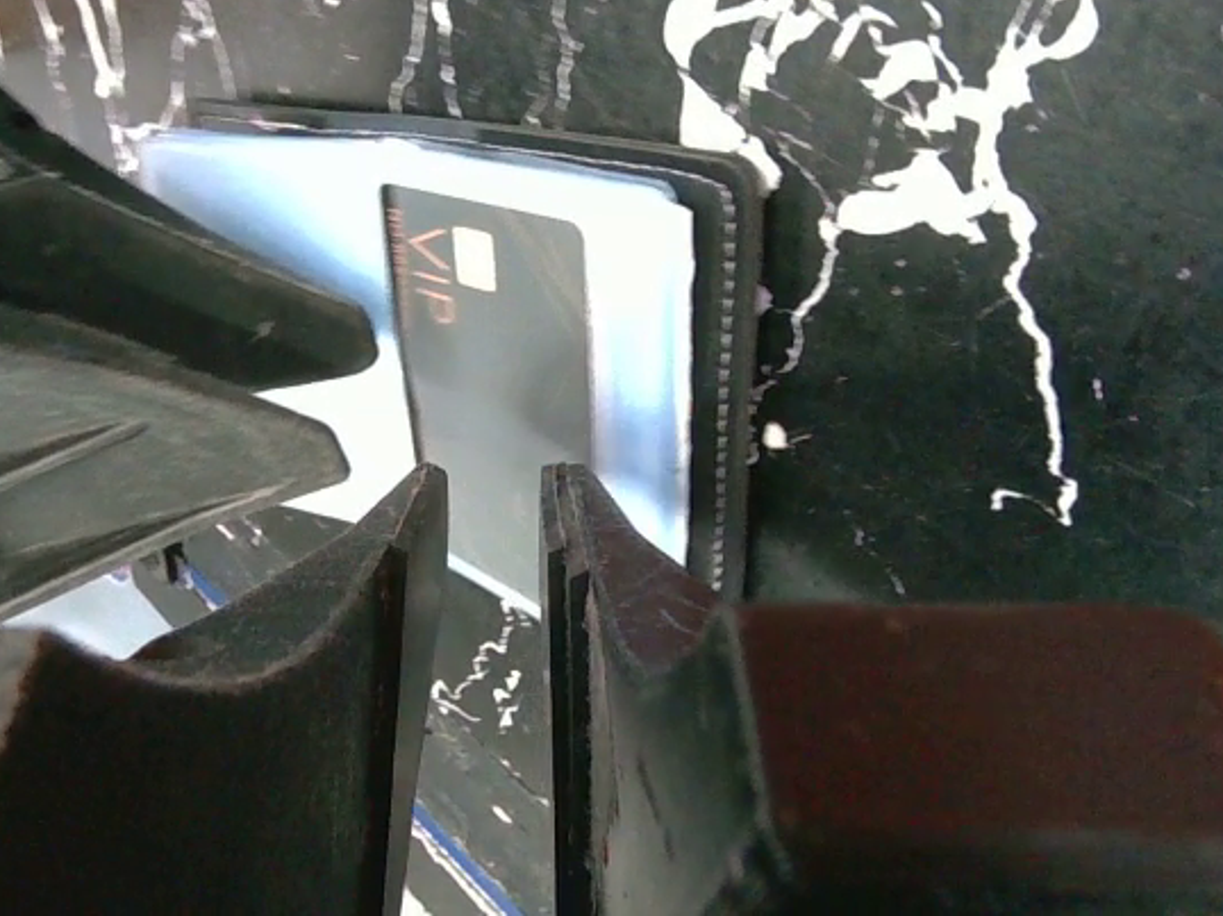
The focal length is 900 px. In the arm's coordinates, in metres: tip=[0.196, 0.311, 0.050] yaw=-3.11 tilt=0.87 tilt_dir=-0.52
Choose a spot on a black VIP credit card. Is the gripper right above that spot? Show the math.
Black VIP credit card: at (485, 278)
Going straight down, the gripper lands at: (570, 437)
Gap right in the image: about -0.019 m
Gap up in the image: about 0.026 m
Image right, in the arm's axes = (cos(yaw), sin(yaw)) = (cos(-3.11), sin(-3.11)) = (-1.000, -0.032)
Image up, in the arm's axes = (-sin(yaw), cos(yaw)) = (0.032, -1.000)
Move = gap right * image right + gap up * image up = -0.019 * (-1.000, -0.032) + 0.026 * (0.032, -1.000) = (0.020, -0.025) m
Target = tip + move = (0.196, 0.311) + (0.020, -0.025) = (0.216, 0.286) m
Distance to move = sqrt(0.020^2 + (-0.025)^2) = 0.032 m
Lined up (within 0.02 m)? 0.032 >= 0.02, so no
